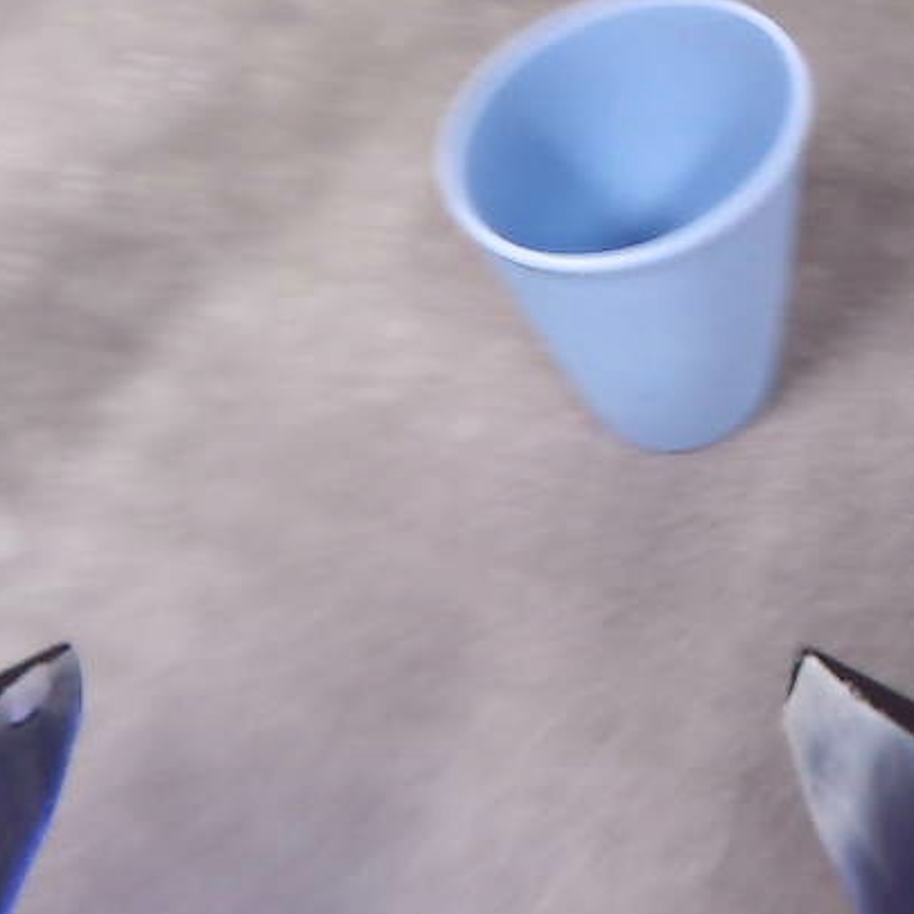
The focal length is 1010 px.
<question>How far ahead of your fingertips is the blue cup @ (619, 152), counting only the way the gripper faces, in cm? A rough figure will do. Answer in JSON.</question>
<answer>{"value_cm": 17}</answer>
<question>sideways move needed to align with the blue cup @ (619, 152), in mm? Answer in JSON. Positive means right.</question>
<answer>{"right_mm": 49}</answer>
